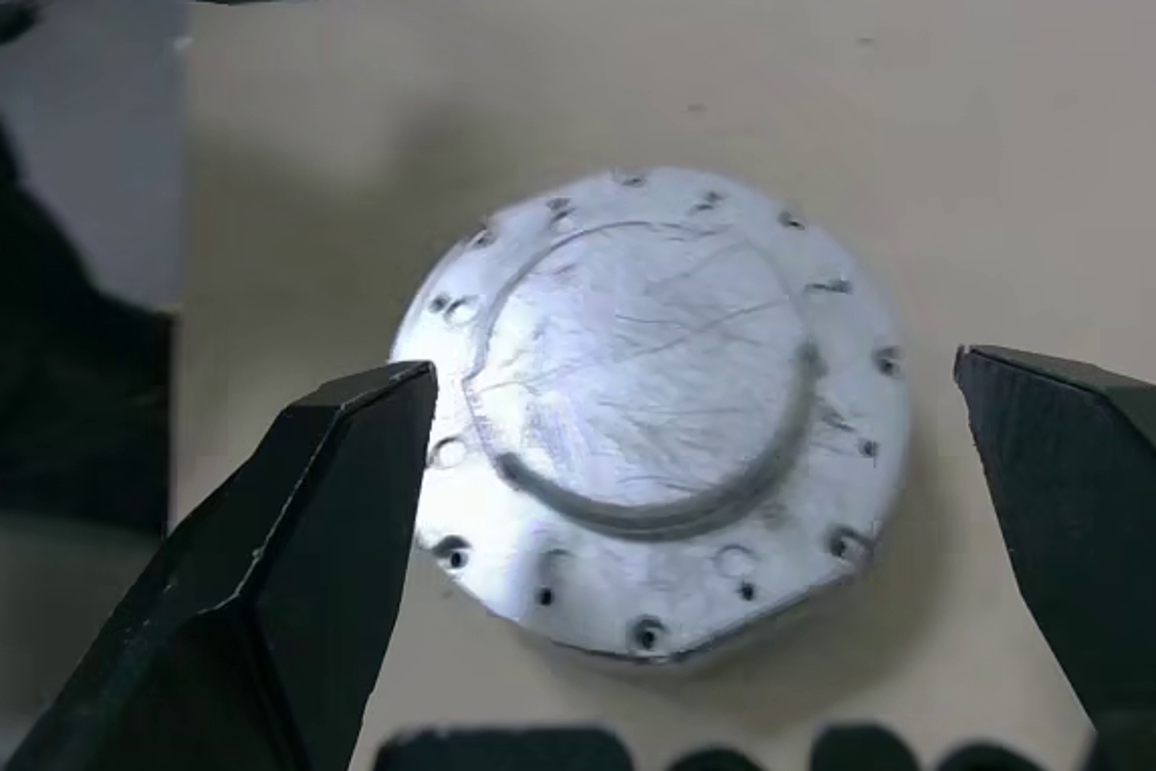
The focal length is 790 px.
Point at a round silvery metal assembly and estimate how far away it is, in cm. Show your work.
Pixel: (666, 457)
Edges: (620, 172), (690, 657)
Apparent size = sqrt((690 - 620)^2 + (657 - 172)^2) = 490 px
Real size ≈ 9.0 cm
Depth = focal length * real size / apparent size = 790 * 9.0 / 490 = 14.5 cm
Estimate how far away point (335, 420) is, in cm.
7.5
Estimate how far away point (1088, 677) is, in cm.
7.3
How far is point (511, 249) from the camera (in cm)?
15.6
